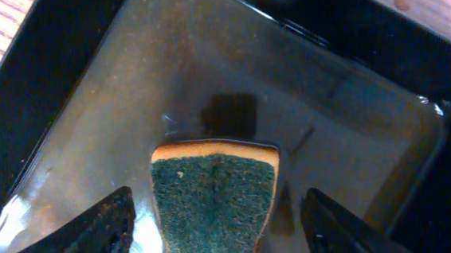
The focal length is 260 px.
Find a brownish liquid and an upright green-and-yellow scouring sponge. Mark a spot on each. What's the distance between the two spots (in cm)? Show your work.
Brownish liquid: at (200, 70), depth ≈ 13.1 cm
Upright green-and-yellow scouring sponge: at (214, 175), depth ≈ 9.9 cm
Gap in the image plane ≈ 4.6 cm
Depth gap = 13.1 − 9.9 = 3.2 cm
Distance = √(gap in the image plane² + depth gap²) = √(4.6² + 3.2²) = 5.6 cm
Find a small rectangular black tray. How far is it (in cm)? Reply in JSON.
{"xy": [49, 86], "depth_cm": 11.6}
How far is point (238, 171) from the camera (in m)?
0.099
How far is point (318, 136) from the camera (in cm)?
12.9
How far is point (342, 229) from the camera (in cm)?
6.7
